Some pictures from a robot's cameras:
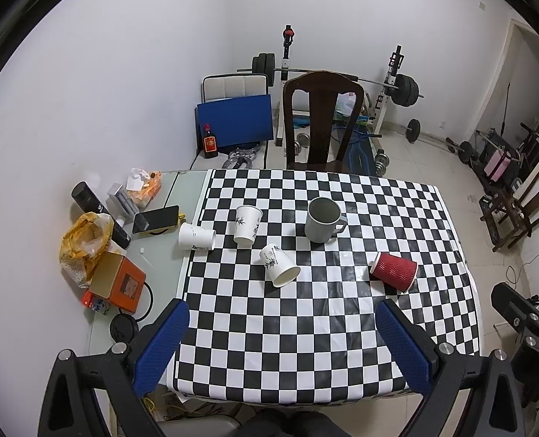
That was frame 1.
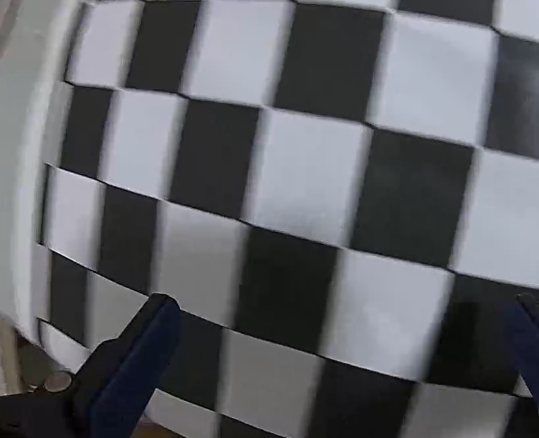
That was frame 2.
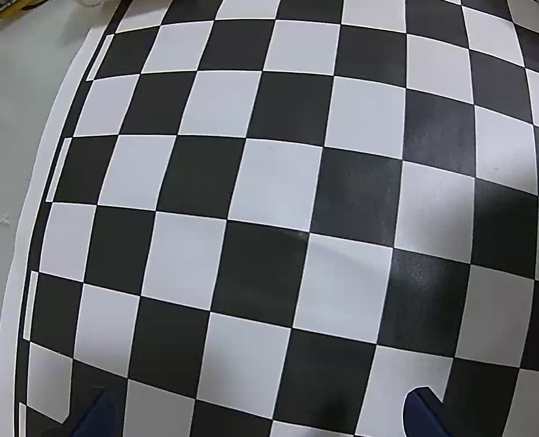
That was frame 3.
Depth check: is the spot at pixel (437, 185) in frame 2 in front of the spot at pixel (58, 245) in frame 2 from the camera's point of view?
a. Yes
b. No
a
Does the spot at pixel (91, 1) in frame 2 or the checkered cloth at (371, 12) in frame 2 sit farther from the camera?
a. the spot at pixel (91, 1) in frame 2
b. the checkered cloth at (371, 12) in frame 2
a
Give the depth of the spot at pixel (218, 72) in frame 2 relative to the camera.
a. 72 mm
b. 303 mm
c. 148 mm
c
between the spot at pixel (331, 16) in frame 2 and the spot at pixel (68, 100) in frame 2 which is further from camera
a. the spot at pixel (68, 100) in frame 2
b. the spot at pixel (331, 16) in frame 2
a
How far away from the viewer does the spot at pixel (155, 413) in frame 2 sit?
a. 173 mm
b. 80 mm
a
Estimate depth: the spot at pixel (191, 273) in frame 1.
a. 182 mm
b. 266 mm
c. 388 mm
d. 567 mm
d
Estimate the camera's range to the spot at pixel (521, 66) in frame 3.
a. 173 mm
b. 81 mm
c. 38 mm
a
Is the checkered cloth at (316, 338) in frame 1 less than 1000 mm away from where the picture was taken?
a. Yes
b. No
a
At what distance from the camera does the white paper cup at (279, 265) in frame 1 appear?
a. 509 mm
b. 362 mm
a
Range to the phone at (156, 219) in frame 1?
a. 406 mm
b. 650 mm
b
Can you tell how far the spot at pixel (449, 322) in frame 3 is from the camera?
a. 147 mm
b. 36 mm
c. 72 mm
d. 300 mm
a
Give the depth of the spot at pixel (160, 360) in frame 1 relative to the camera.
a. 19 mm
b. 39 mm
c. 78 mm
c
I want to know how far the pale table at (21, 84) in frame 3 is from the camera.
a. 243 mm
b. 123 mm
a
